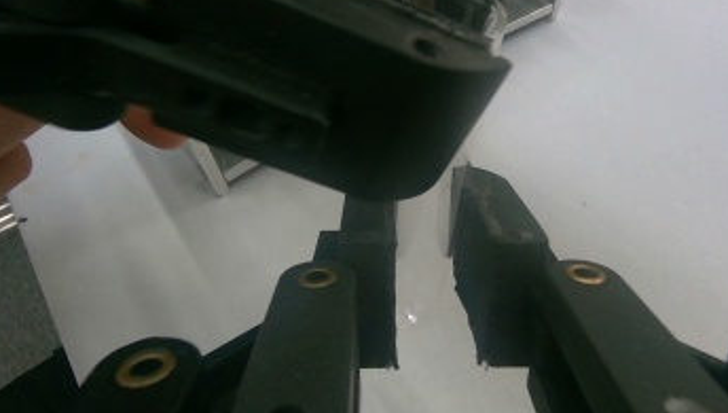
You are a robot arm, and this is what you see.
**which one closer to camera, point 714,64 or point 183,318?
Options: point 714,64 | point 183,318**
point 183,318

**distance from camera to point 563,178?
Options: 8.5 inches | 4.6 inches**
8.5 inches

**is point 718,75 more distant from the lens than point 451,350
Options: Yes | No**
Yes

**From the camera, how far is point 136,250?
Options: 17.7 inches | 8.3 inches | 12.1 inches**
8.3 inches

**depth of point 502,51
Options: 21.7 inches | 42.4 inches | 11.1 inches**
11.1 inches

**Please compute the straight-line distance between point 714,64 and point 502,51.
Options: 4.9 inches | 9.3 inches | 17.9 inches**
4.9 inches

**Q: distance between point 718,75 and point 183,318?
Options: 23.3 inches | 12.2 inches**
12.2 inches

